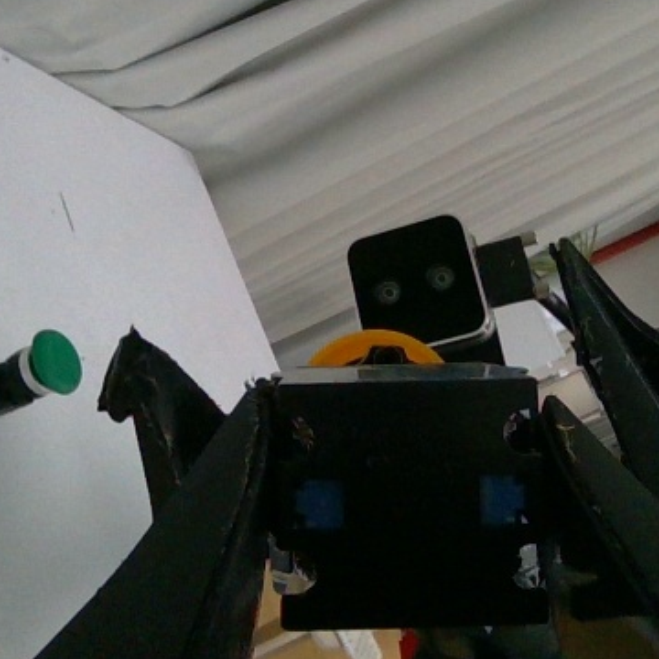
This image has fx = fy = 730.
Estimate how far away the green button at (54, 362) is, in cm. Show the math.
Actual span ≈ 3.7 cm
Endpoints: (44, 330), (65, 393)
Span in the image = sqrt((65 - 44)^2 + (393 - 330)^2) = 66 px
Depth = focal length * actual span / span in the image = 730 * 3.7 / 66 = 40.9 cm
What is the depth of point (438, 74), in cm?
99.2
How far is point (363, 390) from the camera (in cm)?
8.9
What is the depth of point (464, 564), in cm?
8.7
